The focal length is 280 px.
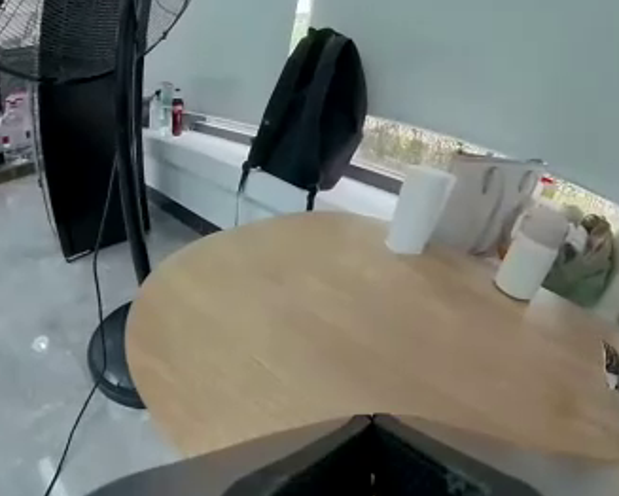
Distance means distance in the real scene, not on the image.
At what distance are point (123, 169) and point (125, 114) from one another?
0.10 metres

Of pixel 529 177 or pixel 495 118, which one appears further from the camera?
pixel 495 118

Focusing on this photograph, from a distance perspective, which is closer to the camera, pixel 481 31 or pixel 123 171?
pixel 123 171

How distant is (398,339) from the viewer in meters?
0.26

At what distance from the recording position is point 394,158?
0.87m

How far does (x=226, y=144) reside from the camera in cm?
130.7

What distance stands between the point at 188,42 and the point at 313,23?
81.6 cm

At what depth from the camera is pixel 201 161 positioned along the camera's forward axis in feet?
3.82

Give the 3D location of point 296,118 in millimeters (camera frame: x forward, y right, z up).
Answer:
(824, -46, 379)

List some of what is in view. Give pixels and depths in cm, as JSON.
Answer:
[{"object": "black backpack", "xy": [317, 112], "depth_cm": 74.6}]

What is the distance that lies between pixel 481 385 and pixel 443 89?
31.21 inches

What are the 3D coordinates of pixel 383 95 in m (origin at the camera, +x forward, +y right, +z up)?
(0.831, 0.213, 0.481)

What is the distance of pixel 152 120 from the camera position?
4.897ft

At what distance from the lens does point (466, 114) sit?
686 mm

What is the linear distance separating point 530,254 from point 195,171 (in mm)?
1232

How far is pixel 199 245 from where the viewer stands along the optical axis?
38.0 centimetres

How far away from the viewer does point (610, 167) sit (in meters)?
0.47

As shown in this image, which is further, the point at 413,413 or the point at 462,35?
the point at 462,35
